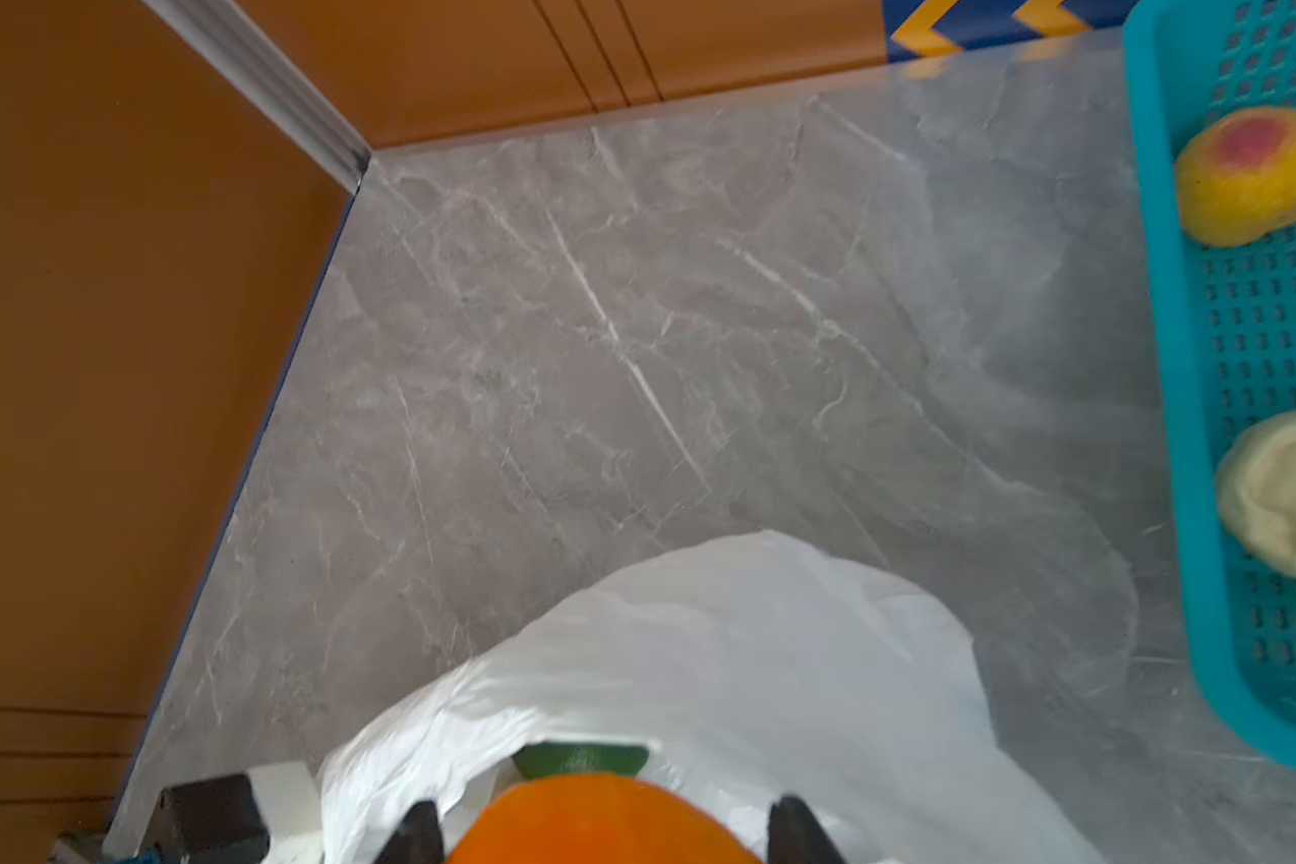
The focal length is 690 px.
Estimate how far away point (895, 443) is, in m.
0.435
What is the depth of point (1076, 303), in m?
0.417
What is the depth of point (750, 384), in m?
0.494
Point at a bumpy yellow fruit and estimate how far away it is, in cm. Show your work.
Location: (1253, 168)
Opposite edges: (1225, 118), (1276, 228)
Apparent span = sqrt((1276 - 1225)^2 + (228 - 118)^2) = 121 px
Physical span ≈ 5.9 cm
Distance = focal length * physical span / apparent span = 690 * 5.9 / 121 = 33.6 cm
